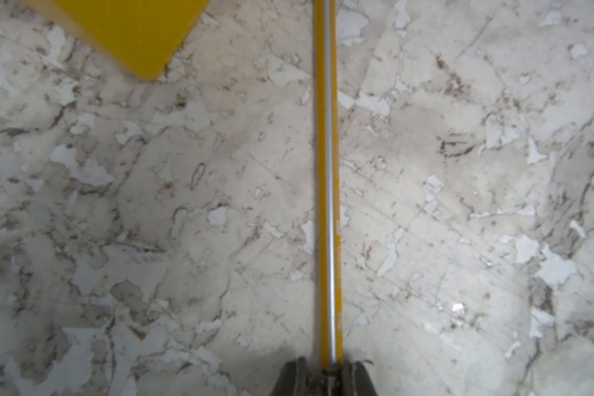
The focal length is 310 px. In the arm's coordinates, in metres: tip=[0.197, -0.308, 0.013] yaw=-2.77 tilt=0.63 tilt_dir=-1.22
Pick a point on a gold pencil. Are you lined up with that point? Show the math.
Gold pencil: at (327, 162)
Going straight down, the gripper lands at: (321, 372)
Gap right in the picture ≈ 0.003 m
Gap up in the picture ≈ 0.064 m
Picture right, in the arm's axes = (cos(yaw), sin(yaw)) = (cos(-2.77), sin(-2.77)) = (-0.932, -0.363)
Picture up, in the arm's axes = (-sin(yaw), cos(yaw)) = (0.363, -0.932)
Move = gap right × picture right + gap up × picture up = 0.003 × (-0.932, -0.363) + 0.064 × (0.363, -0.932) = (0.020, -0.061) m
New position = tip + move = (0.197, -0.308) + (0.020, -0.061) = (0.217, -0.369) m
Length of the move = √(0.020² + (-0.061)²) = 0.064 m
Lined up (within 0.02 m)? 0.064 ≥ 0.02, so no
